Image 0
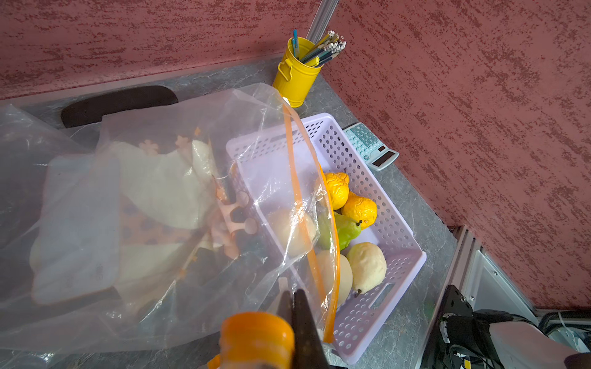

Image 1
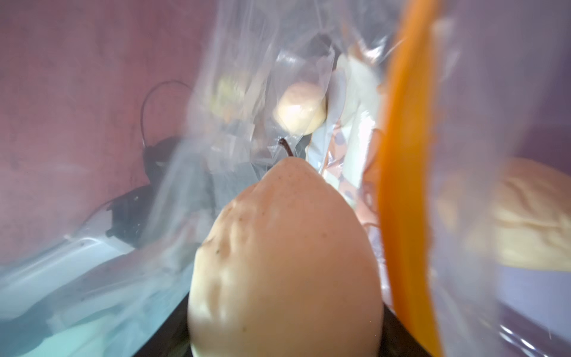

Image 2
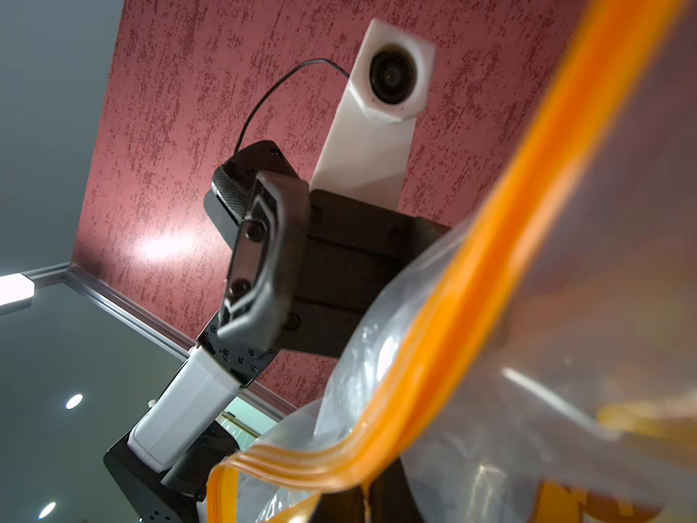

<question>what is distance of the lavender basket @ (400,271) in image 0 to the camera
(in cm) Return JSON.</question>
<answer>{"answer_cm": 37.6}</answer>
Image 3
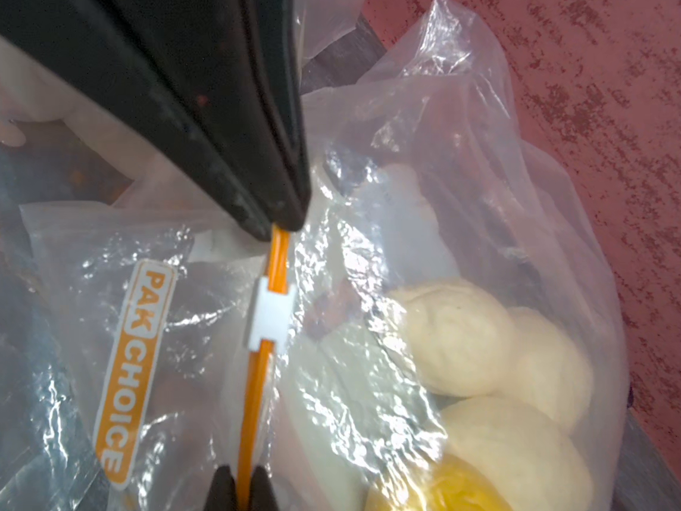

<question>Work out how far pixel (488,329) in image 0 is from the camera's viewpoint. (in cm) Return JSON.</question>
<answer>{"answer_cm": 34.6}</answer>
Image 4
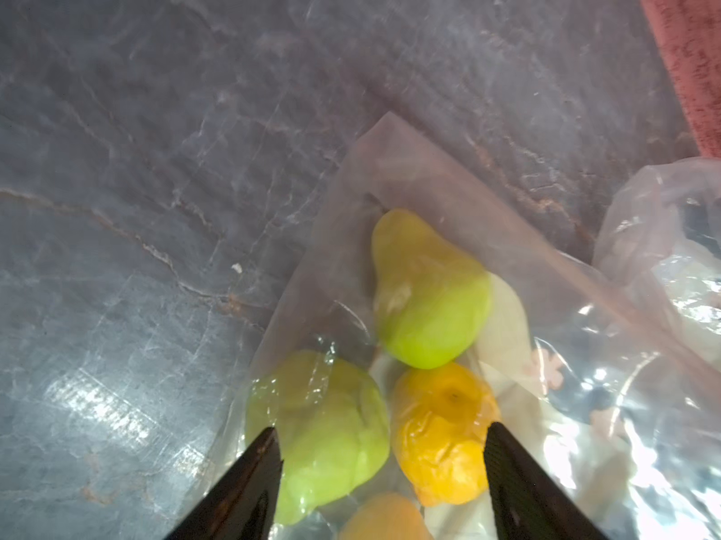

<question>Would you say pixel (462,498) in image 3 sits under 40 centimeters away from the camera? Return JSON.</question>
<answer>{"answer": true}</answer>
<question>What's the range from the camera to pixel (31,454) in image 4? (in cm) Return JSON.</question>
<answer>{"answer_cm": 14.8}</answer>
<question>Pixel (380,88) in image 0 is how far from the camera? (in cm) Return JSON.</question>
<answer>{"answer_cm": 62.5}</answer>
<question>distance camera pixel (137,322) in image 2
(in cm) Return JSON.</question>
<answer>{"answer_cm": 72.9}</answer>
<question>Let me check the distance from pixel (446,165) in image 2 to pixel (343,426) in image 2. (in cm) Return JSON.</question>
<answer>{"answer_cm": 49.6}</answer>
